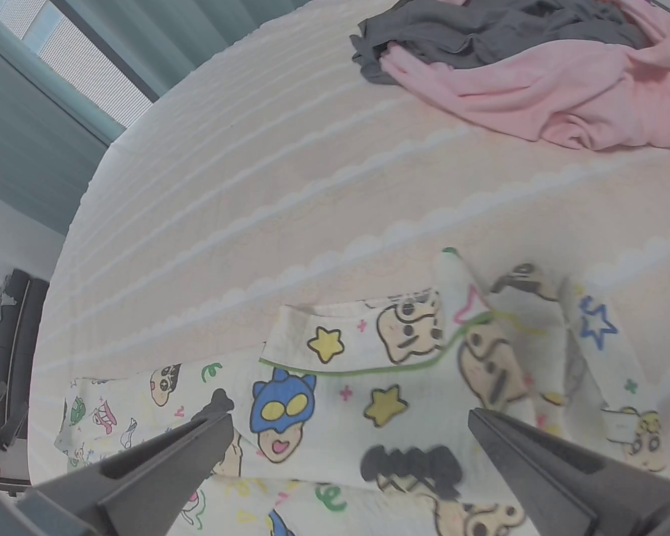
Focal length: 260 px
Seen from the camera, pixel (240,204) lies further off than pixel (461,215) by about 4 in.
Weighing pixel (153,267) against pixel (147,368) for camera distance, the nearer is pixel (147,368).
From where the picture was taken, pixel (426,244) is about 7 in away.
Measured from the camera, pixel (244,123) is 14 in away.
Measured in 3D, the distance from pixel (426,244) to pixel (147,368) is 11 in.
